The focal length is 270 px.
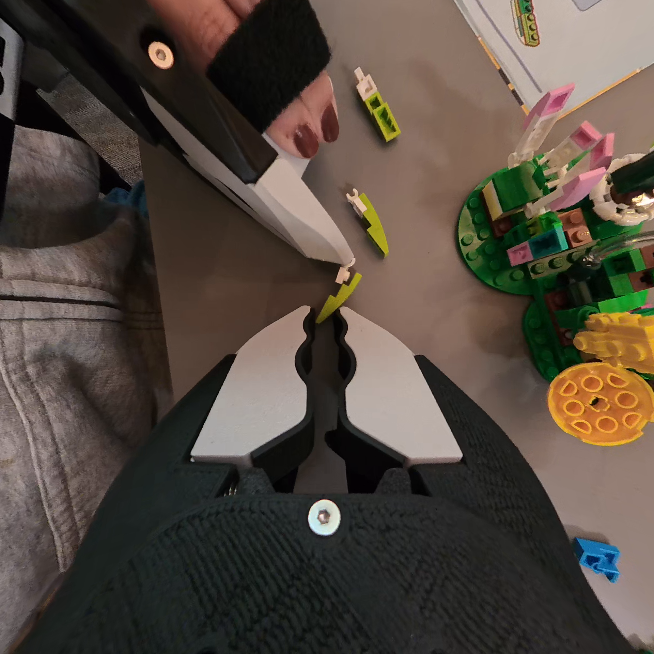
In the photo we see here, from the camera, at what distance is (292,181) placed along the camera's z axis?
0.335ft

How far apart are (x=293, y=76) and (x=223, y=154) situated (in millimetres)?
34

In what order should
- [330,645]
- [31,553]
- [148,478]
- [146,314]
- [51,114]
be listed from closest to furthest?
[330,645]
[148,478]
[31,553]
[146,314]
[51,114]

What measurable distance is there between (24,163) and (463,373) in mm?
269

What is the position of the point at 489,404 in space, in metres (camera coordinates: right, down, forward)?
(0.082, 0.039, 0.138)

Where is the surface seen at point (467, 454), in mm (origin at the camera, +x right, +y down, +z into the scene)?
(33, 30, 64)

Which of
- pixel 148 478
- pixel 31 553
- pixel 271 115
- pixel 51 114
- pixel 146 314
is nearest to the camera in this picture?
pixel 148 478

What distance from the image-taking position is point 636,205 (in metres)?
0.11

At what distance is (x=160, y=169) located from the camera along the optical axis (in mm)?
163

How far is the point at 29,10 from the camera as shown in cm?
7.5

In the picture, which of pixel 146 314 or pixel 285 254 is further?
pixel 146 314

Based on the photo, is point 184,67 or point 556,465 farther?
point 556,465

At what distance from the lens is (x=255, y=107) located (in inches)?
3.57

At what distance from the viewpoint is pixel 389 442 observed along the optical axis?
6.7 cm

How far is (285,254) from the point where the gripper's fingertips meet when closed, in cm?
4.0

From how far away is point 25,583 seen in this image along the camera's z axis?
12.7cm

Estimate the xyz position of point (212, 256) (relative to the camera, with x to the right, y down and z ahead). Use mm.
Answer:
(-66, -41, 159)

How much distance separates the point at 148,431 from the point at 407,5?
12.26 inches

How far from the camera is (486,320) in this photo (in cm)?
13.9

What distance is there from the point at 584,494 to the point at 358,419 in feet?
0.46

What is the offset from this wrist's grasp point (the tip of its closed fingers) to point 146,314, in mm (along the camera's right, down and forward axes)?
(-146, -2, 78)

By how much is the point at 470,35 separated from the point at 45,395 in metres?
0.27

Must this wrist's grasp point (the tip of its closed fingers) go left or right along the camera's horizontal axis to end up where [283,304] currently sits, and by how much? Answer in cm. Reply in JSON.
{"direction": "left", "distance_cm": 2.4}

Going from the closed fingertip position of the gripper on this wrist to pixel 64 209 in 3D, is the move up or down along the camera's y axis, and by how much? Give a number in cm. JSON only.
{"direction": "up", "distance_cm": 6.4}

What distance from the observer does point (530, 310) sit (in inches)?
5.20

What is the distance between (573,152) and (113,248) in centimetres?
24.4

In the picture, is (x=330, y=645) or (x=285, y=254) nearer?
(x=330, y=645)
